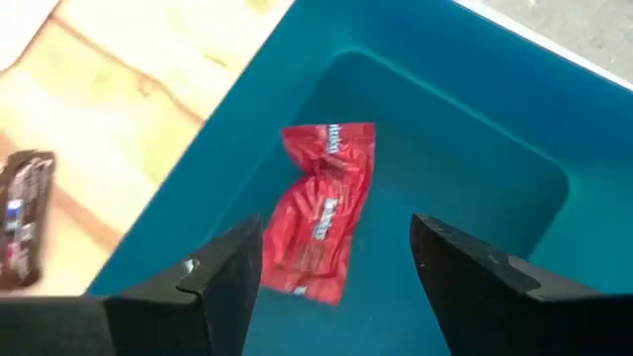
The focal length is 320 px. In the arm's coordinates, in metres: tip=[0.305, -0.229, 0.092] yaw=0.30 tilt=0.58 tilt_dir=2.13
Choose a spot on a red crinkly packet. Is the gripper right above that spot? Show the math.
Red crinkly packet: at (315, 218)
Spot straight below the gripper: (356, 235)
Offset right in the image ~ -0.023 m
Offset up in the image ~ 0.009 m
Image right, in the arm's axes = (cos(yaw), sin(yaw)) = (cos(0.30), sin(0.30)) = (0.955, 0.296)
Image up, in the arm's axes = (-sin(yaw), cos(yaw)) = (-0.296, 0.955)
Move = offset right * image right + offset up * image up = -0.023 * (0.955, 0.296) + 0.009 * (-0.296, 0.955) = (-0.025, 0.002) m
New position = tip + move = (0.305, -0.229) + (-0.025, 0.002) = (0.280, -0.227) m
Length of the move = sqrt((-0.025)**2 + 0.002**2) = 0.025 m
Lined up (within 0.02 m)? 0.025 >= 0.02, so no
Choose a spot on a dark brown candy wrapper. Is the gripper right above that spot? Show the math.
Dark brown candy wrapper: at (30, 167)
Spot straight below the gripper: (356, 235)
Offset right in the image ~ -0.217 m
Offset up in the image ~ 0.043 m
Image right, in the arm's axes = (cos(yaw), sin(yaw)) = (cos(0.30), sin(0.30)) = (0.955, 0.296)
Image up, in the arm's axes = (-sin(yaw), cos(yaw)) = (-0.296, 0.955)
Move = offset right * image right + offset up * image up = -0.217 * (0.955, 0.296) + 0.043 * (-0.296, 0.955) = (-0.220, -0.023) m
New position = tip + move = (0.305, -0.229) + (-0.220, -0.023) = (0.085, -0.252) m
Length of the move = sqrt((-0.220)**2 + (-0.023)**2) = 0.221 m
Lined up (within 0.02 m)? 0.221 >= 0.02, so no
